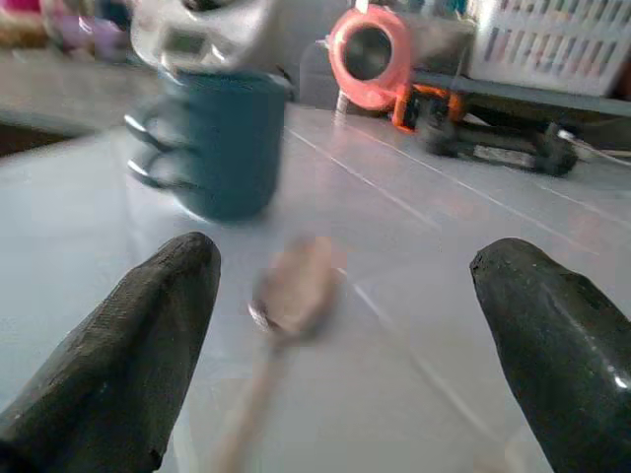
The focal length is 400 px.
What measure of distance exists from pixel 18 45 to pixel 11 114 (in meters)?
0.603

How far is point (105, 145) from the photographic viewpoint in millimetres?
395

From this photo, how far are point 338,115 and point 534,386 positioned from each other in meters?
0.640

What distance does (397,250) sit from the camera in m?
0.263

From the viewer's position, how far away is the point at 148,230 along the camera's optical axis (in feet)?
0.808

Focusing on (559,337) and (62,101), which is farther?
(62,101)

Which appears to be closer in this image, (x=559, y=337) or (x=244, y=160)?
(x=559, y=337)

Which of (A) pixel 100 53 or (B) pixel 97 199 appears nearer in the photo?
(B) pixel 97 199

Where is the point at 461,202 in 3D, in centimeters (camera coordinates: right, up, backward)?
(13.4, 2.6, -36.4)

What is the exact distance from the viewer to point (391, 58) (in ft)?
2.066

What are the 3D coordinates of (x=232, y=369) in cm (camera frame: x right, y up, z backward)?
(-3.3, -5.4, -15.6)

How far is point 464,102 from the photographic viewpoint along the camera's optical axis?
690mm

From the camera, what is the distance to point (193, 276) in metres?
0.083

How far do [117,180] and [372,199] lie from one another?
0.207 metres

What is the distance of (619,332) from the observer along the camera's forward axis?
0.204 ft

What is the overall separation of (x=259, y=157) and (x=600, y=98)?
62.4cm

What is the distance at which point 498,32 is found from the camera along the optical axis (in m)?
0.608

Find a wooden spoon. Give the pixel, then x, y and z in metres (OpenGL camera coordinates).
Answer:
(287, 306), at (-0.013, -0.035, -0.186)
